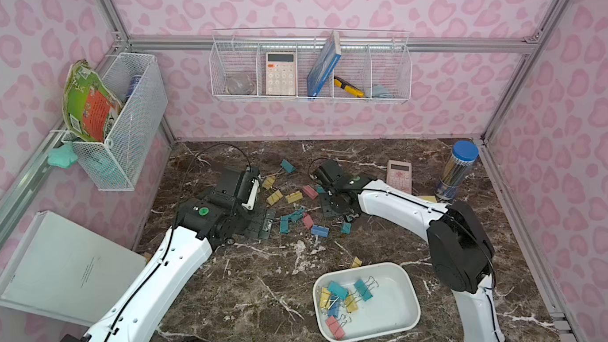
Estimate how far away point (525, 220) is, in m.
1.062
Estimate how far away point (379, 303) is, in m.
0.855
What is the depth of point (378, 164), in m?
1.158
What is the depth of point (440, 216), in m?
0.559
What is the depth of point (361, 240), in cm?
96.8
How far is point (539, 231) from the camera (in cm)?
101.3
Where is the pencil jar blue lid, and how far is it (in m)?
(464, 153), 0.927 m
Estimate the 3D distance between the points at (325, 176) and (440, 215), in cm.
29.8
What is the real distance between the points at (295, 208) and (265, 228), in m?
0.330
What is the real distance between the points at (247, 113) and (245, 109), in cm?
2.0
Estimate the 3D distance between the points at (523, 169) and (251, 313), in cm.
95.2
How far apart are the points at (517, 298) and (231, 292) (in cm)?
74.7
